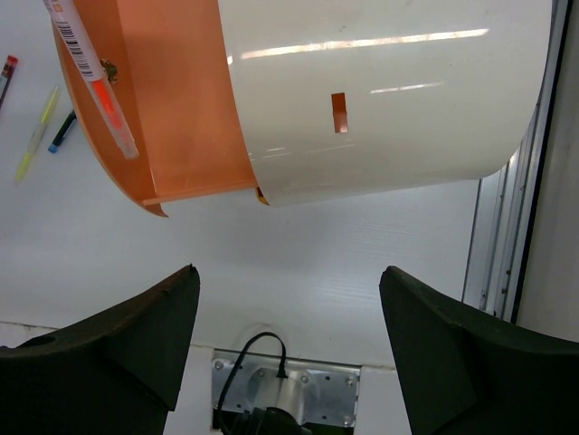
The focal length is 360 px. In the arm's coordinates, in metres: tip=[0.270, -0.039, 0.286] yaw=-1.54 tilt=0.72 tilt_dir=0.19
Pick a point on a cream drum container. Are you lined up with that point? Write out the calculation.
Cream drum container: pixel (380, 91)
Spot straight below the gripper: (323, 203)
Offset right in the image ≈ 0.042 m
Offset up in the image ≈ 0.085 m
Image right, in the arm's axes = (cos(yaw), sin(yaw)) = (cos(-1.54), sin(-1.54)) = (0.031, -1.000)
Image up, in the arm's axes = (-sin(yaw), cos(yaw)) = (1.000, 0.031)
Move = offset right × image right + offset up × image up = 0.042 × (0.031, -1.000) + 0.085 × (1.000, 0.031) = (0.086, -0.039) m
New position = tip + move = (0.270, -0.039) + (0.086, -0.039) = (0.356, -0.078) m
Length of the move = √(0.086² + (-0.039)²) = 0.094 m
Lined up (within 0.02 m)? 0.094 ≥ 0.02, so no
